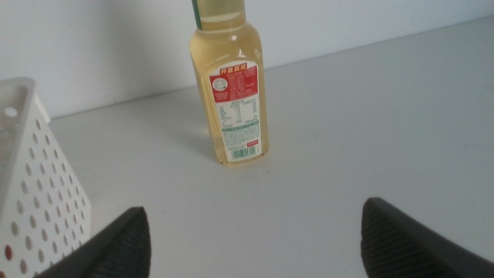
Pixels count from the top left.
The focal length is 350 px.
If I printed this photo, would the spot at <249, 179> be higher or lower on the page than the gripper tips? Higher.
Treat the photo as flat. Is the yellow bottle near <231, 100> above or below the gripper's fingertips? Above.
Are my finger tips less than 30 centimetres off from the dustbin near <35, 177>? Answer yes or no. Yes.
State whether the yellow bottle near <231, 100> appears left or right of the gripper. left
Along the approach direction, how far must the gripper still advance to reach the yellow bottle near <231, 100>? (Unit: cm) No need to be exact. 19
